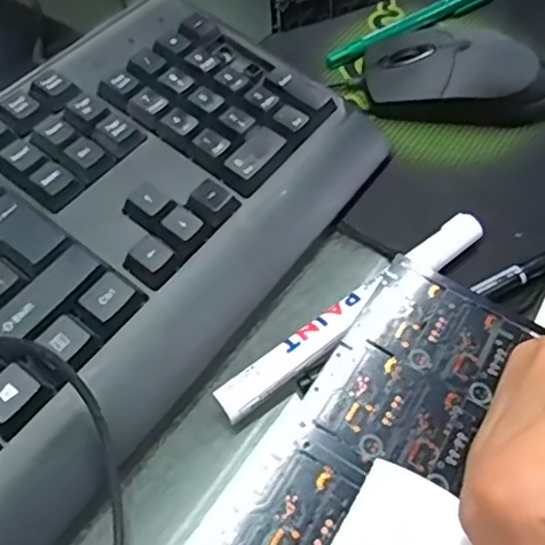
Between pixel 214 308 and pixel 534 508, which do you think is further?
pixel 214 308

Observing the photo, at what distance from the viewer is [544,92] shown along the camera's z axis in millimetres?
336

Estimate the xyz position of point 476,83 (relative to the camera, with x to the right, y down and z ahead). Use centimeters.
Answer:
(10.9, -10.1, 33.1)

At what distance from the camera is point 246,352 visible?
286mm

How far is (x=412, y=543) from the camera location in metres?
0.203

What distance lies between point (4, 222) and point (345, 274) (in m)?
0.149

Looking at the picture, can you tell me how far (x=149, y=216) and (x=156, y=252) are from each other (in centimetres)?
1.9

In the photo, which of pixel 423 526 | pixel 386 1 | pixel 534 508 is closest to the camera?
pixel 534 508

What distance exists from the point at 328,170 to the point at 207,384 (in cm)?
11.5

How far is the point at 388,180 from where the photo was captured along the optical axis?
330 mm

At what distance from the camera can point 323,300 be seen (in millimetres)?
297

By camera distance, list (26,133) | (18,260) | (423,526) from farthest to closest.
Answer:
(26,133) → (18,260) → (423,526)

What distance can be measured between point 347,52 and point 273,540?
0.269m

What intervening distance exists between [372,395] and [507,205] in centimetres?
14.9

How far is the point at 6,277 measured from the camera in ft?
0.865

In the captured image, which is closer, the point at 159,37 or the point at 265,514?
the point at 265,514

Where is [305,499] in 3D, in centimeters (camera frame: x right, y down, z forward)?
(1.1, 7.1, 21.6)

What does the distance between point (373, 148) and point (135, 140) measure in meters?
0.120

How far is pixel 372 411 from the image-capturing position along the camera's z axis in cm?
23.0

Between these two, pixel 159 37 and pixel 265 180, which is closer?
pixel 265 180

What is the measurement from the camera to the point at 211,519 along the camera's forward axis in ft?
0.824

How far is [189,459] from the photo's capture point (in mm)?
265

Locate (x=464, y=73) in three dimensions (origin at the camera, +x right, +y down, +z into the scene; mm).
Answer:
(102, -106, 332)
